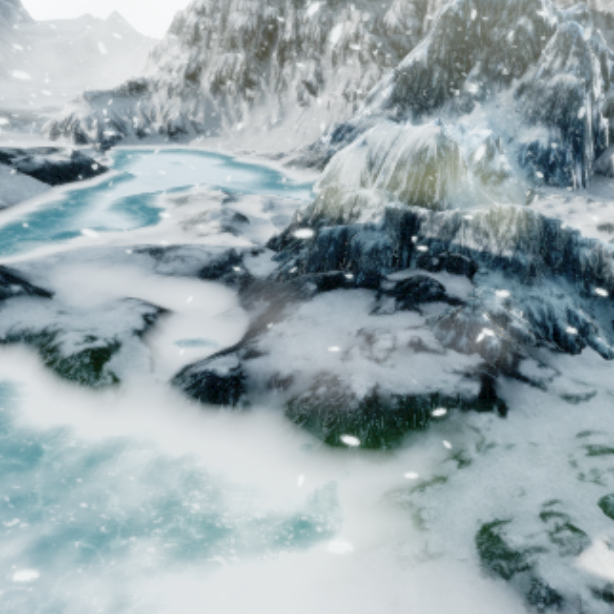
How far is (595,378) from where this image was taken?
5086 mm

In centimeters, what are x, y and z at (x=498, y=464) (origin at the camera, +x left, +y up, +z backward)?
(-132, -106, -409)

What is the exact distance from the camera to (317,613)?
11.1 ft

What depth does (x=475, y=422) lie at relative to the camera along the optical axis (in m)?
4.46

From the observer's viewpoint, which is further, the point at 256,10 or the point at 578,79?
the point at 256,10

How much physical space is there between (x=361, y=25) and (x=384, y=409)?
16648mm

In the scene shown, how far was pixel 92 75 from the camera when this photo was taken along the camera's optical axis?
109ft

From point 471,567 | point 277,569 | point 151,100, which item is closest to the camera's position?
point 471,567

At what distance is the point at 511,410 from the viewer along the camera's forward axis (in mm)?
4625

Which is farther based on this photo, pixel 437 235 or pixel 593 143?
pixel 593 143

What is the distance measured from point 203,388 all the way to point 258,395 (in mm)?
435

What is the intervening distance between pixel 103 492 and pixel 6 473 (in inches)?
29.5

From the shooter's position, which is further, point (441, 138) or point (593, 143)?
point (593, 143)

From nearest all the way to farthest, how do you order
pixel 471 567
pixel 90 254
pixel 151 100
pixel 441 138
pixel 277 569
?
pixel 471 567
pixel 277 569
pixel 90 254
pixel 441 138
pixel 151 100

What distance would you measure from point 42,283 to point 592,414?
573 cm

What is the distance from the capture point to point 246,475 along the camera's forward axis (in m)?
4.43

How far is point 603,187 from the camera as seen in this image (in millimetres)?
12659

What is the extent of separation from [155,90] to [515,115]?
1012 centimetres

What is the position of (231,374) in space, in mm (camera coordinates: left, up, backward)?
(554, -511, -5061)

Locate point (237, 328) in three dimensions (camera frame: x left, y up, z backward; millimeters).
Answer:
(636, -186, -6233)

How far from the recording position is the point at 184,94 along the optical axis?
1762 cm

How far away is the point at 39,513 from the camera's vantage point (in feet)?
14.4

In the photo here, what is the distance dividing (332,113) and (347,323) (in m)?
12.9
